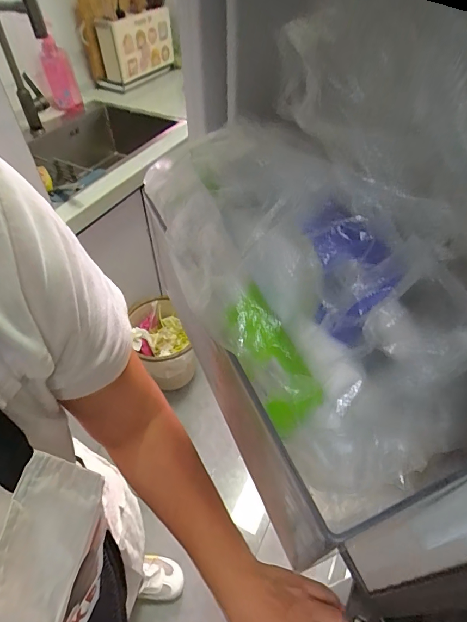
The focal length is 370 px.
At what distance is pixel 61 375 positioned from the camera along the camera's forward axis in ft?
0.775

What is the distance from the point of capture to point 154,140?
1.412 metres

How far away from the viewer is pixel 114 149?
149.6 centimetres

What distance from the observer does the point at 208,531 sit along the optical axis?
378mm

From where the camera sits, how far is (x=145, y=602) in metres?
1.049

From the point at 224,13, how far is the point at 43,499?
292 mm

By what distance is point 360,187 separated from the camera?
127 mm

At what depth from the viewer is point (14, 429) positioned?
18.6cm

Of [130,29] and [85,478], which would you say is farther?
[130,29]

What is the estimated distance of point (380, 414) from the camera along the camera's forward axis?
16.2 cm

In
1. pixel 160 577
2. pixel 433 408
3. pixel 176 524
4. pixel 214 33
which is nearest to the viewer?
pixel 433 408

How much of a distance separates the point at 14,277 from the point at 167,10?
1.615 meters

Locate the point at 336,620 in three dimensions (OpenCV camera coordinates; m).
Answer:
(0.104, 0.314, 0.372)

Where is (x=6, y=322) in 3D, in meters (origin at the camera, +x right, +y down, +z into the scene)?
(-0.113, 0.006, 0.183)

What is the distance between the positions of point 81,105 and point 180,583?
1657mm

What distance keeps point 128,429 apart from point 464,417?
30.1cm

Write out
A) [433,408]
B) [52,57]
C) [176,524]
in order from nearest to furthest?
[433,408]
[176,524]
[52,57]

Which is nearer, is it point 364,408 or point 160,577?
point 364,408

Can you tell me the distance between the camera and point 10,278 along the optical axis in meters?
0.184

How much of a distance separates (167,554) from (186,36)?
131.9cm

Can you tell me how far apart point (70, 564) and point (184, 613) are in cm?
107.7

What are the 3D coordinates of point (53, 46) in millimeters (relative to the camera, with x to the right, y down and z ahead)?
(-602, -883, 1222)

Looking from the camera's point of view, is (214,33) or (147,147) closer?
(214,33)
